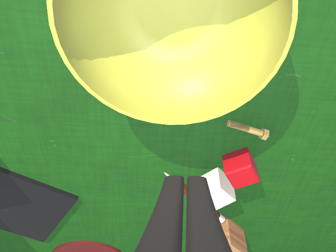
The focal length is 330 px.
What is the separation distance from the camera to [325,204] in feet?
1.175

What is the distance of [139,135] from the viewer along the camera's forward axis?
297 millimetres

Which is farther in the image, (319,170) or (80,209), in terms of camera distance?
(80,209)

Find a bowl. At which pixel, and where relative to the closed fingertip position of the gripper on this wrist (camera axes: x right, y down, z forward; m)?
(173, 53), offset (-0.002, -0.072, 0.124)

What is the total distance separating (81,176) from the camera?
33.6 centimetres

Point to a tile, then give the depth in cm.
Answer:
(13,201), 35.7 cm

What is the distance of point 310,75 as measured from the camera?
25.1 cm

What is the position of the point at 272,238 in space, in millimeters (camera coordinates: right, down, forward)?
(132, 142, 405)

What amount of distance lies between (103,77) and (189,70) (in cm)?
6.2

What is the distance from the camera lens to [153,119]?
22.8cm

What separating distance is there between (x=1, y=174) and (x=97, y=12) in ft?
0.673

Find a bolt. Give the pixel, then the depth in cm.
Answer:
[249,129], 28.0 cm

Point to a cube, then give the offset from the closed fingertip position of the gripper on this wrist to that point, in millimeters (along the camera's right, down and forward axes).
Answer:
[220,188], offset (43, 39, 188)

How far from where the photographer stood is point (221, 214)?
0.368 metres

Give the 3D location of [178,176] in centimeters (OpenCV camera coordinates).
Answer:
(0.4, 1.7, 11.1)

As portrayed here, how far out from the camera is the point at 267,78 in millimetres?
203

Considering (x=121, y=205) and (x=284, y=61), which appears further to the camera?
(x=121, y=205)

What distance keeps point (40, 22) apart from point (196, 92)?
0.120 m

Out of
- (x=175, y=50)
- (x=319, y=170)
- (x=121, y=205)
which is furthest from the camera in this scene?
(x=121, y=205)

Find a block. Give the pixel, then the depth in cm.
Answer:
[240,168], 28.7 cm

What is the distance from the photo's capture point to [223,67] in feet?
0.759

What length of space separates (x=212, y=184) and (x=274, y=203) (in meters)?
0.095
